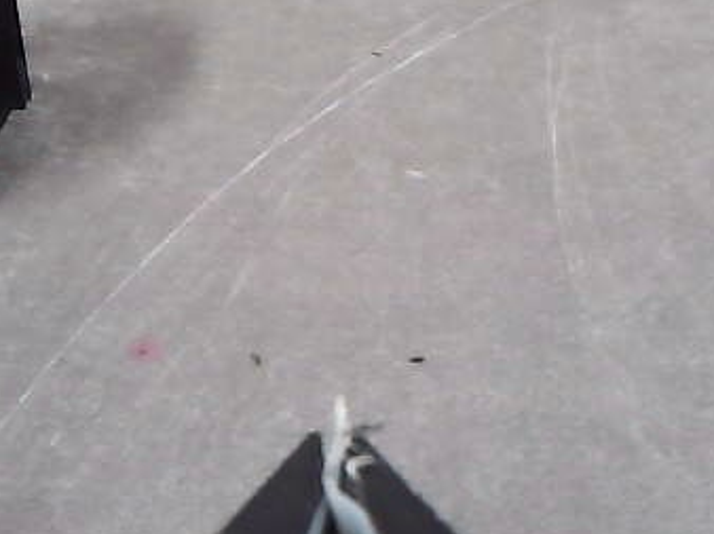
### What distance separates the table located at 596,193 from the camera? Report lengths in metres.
around 0.409 m

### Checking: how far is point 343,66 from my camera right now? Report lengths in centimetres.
around 49.5 cm

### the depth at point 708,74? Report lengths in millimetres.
around 517 mm

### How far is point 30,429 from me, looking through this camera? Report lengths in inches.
around 10.8 in

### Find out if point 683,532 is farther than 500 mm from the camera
no

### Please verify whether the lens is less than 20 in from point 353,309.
yes

